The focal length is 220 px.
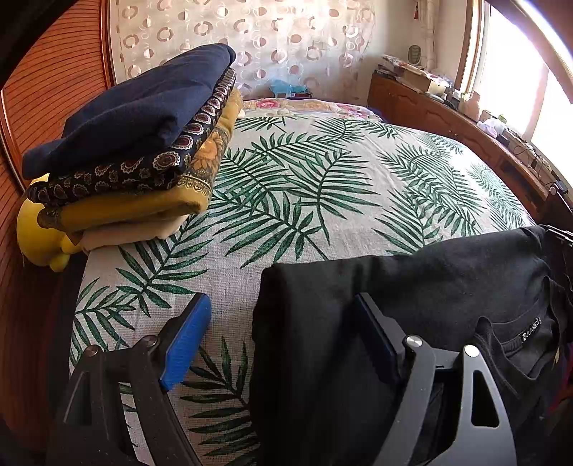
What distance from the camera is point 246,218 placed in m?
0.167

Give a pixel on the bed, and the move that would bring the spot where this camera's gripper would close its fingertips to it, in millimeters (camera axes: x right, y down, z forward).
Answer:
[304, 186], offset (20, -84, 63)

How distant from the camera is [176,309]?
0.384 feet

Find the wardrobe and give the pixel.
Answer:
(54, 82)

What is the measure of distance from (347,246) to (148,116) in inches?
6.04

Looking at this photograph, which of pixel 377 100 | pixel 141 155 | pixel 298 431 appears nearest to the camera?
pixel 298 431

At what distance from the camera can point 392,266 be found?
0.132 meters

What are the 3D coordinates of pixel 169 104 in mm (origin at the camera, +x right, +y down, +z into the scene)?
(-67, -81, 101)

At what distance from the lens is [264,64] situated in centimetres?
141.6

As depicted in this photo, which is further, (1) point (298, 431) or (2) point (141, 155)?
(2) point (141, 155)

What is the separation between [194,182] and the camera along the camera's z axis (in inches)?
5.09

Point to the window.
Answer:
(529, 71)

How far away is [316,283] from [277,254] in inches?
1.42

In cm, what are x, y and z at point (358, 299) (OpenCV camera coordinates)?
(4.0, 3.0, 10.9)

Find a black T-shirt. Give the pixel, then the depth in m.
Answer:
[412, 304], 0.118 m

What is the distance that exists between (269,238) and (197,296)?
0.065 metres

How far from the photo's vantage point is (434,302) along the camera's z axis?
11.7 cm

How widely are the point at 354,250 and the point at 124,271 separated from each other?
166 mm

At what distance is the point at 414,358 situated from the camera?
2.41 inches

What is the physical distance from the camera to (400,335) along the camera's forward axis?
75mm

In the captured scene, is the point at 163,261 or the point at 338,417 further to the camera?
the point at 163,261
